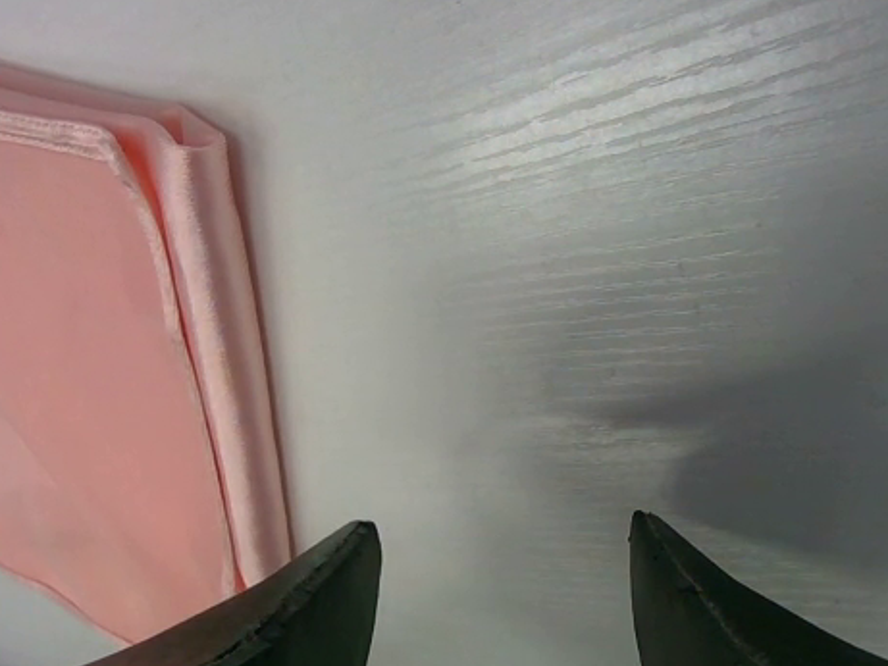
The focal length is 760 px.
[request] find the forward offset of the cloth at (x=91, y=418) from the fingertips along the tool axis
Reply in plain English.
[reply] The gripper's remaining advance to be level with the cloth at (x=91, y=418) is 9.0 cm.
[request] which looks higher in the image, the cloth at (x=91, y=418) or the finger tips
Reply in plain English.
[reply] In the image, the cloth at (x=91, y=418) appears higher than the finger tips.
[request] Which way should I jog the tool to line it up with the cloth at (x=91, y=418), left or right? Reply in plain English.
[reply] To reach the cloth at (x=91, y=418), the hand has to go left.
